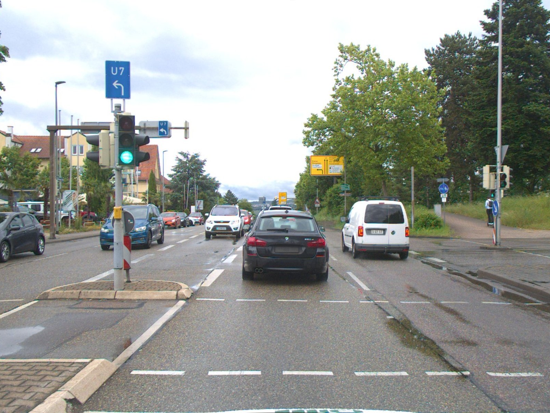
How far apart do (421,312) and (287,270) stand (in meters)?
3.12

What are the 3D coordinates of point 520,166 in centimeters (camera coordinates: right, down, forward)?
(2006, -312, 4480)

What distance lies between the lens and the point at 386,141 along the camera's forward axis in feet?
129

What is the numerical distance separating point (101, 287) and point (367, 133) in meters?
35.9

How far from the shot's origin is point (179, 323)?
7341 millimetres

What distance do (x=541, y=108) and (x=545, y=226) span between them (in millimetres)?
13098

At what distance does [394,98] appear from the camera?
129ft

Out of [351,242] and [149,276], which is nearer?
[149,276]

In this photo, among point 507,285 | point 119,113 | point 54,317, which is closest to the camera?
point 54,317

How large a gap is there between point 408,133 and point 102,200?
29072 mm

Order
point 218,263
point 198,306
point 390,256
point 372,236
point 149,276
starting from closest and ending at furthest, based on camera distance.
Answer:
point 198,306 < point 149,276 < point 218,263 < point 372,236 < point 390,256

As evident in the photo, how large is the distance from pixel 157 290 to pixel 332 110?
33415 mm

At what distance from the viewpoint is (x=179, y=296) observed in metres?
9.34

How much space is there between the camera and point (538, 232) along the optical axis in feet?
106

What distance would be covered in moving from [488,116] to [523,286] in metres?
37.0

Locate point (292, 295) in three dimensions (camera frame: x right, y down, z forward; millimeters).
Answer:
(319, 1505, 9870)

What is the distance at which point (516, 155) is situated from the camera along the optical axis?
4545 cm

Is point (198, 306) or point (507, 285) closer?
point (198, 306)

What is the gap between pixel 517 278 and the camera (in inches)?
460

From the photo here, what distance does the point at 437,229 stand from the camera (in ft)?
111

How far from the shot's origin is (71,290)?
9484 mm

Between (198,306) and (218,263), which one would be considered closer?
(198,306)

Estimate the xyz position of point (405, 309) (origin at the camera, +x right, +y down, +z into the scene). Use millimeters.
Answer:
(2017, 1518, 8510)
